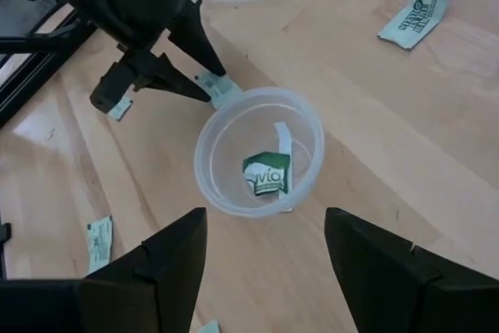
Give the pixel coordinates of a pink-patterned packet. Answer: no pink-patterned packet in view
